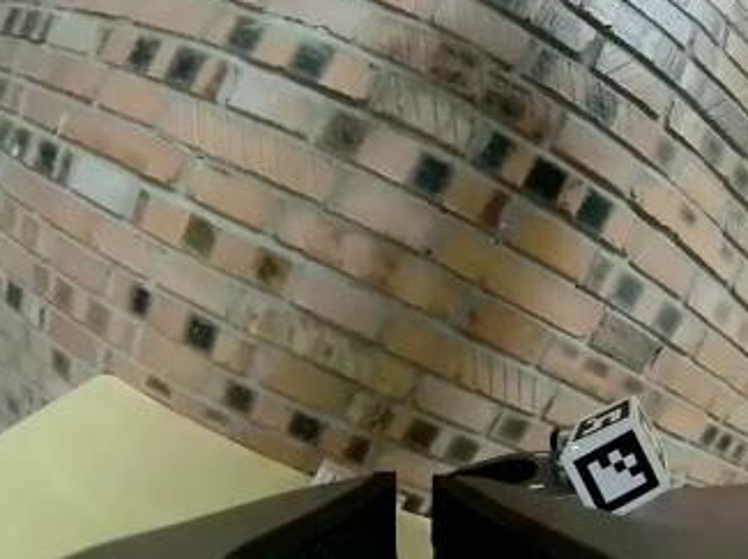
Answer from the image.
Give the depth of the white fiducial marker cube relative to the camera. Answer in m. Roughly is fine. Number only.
0.22
